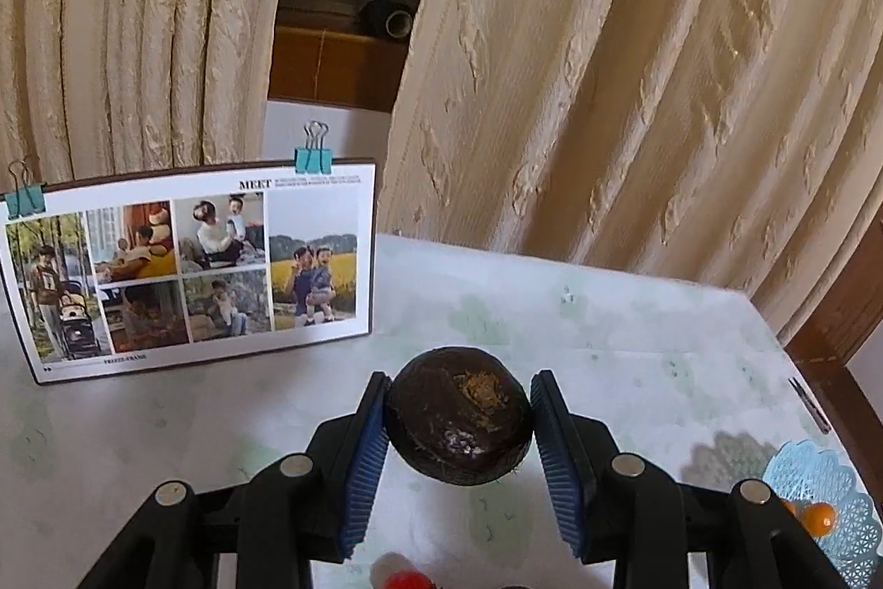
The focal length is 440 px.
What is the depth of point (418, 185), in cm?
65.9
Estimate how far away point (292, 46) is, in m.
0.529
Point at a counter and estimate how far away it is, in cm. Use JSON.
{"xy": [608, 315], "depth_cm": 46.5}
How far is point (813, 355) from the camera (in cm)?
152.4
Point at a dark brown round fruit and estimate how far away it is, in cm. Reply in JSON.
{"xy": [460, 424], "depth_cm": 10.1}
